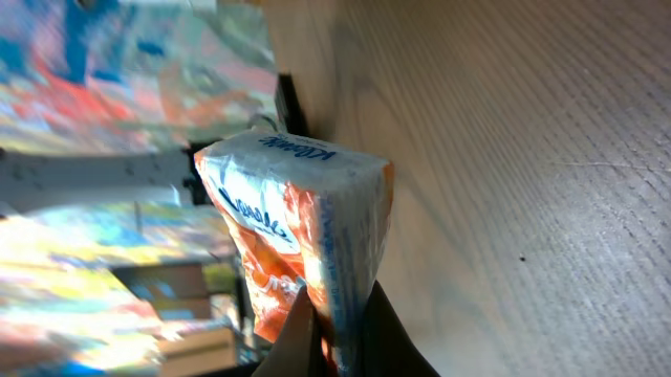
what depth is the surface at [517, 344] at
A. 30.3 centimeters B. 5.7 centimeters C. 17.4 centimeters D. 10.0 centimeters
C. 17.4 centimeters
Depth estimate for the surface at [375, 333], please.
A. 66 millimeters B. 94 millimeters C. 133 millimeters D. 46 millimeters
A. 66 millimeters
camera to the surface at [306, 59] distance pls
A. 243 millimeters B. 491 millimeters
B. 491 millimeters
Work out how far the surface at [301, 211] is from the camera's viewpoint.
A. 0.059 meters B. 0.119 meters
A. 0.059 meters
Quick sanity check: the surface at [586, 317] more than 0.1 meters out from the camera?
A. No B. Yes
B. Yes
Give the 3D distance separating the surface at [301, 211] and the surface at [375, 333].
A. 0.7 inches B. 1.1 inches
B. 1.1 inches
